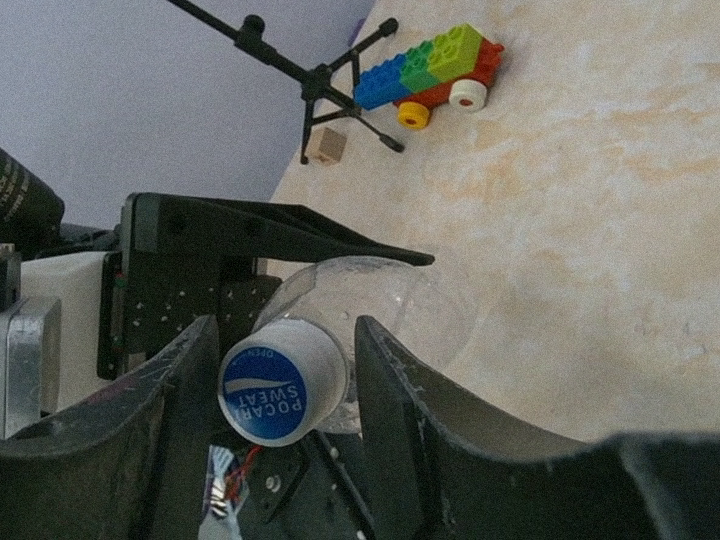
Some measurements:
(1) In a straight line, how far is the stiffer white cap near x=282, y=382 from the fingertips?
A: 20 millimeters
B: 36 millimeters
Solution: A
